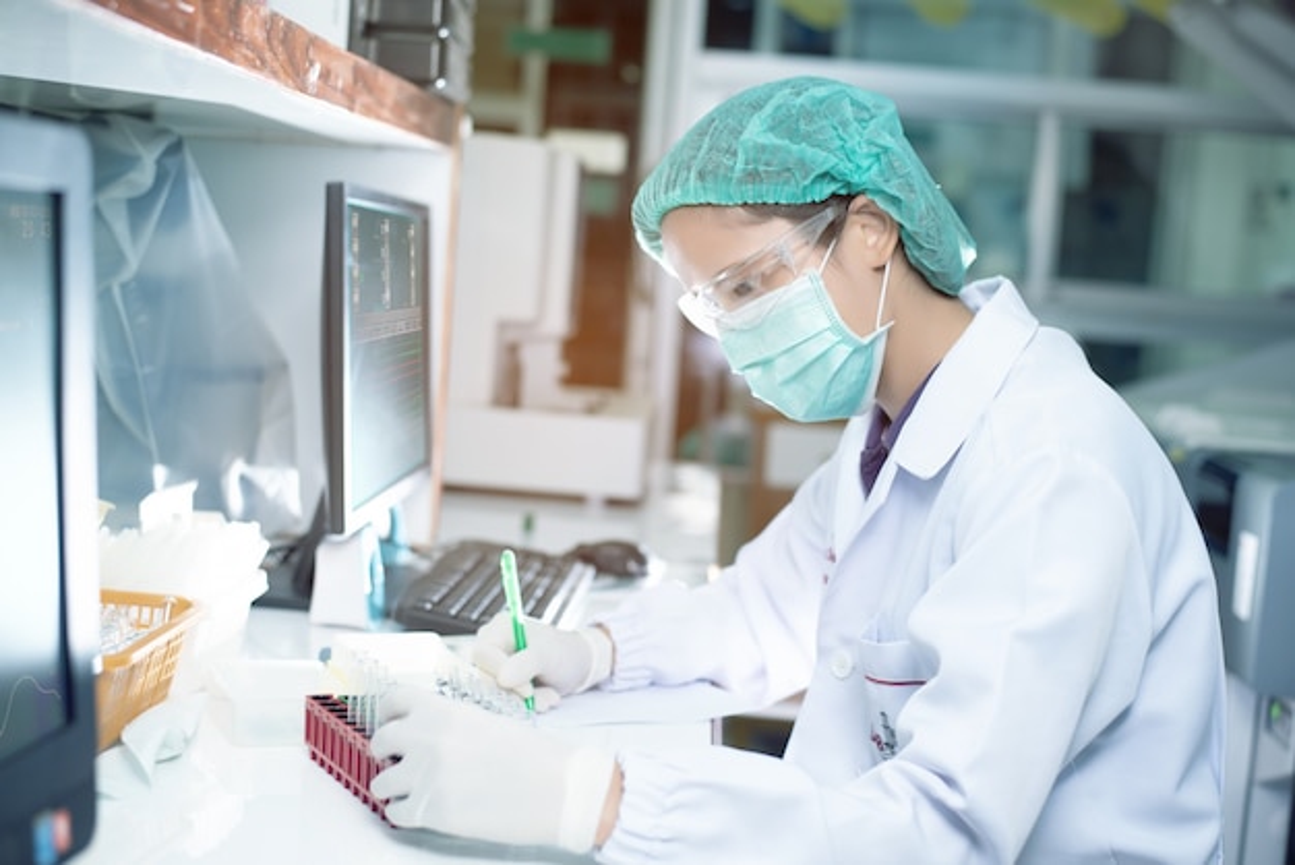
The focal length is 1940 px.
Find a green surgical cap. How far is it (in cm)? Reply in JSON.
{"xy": [807, 168], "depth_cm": 149.8}
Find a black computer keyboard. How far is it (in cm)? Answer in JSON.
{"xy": [480, 588], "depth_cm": 187.7}
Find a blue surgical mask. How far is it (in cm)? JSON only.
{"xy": [805, 350], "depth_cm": 155.7}
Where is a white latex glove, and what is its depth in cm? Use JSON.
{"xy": [487, 774], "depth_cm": 130.2}
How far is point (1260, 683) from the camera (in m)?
2.36
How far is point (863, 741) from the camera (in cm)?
153.7
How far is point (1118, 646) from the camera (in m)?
1.36
